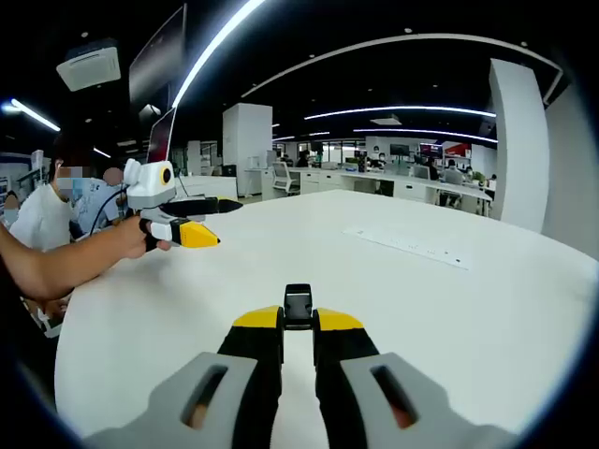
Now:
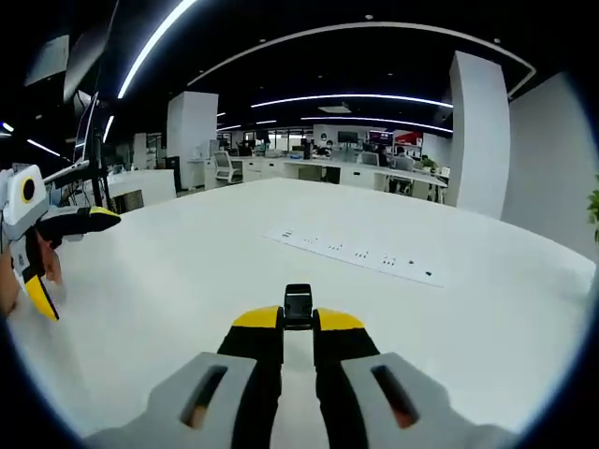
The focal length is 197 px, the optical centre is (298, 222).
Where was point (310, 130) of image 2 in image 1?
[362, 142]
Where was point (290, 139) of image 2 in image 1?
[343, 151]
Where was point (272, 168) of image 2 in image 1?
[329, 180]
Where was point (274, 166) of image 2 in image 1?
[331, 178]
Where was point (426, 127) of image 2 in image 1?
[473, 138]
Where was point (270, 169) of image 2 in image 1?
[327, 181]
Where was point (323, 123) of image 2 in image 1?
[375, 136]
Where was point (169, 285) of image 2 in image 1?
[284, 259]
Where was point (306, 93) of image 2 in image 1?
[357, 105]
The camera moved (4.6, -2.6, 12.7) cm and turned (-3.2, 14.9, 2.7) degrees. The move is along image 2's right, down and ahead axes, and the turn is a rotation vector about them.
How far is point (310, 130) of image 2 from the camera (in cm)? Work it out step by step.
In image 1: (362, 142)
Lens distortion: too large to triangulate
Estimated depth ~ 459.7 cm
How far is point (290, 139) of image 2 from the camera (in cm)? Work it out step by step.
In image 1: (343, 151)
Lens distortion: small
Without the rotation = (343, 151) rotated by (3.2, -14.9, -2.7) degrees = (288, 139)
Parallax in x = 288 - 290 = -2 px, too small to triangulate
Estimated depth ~ 472.4 cm
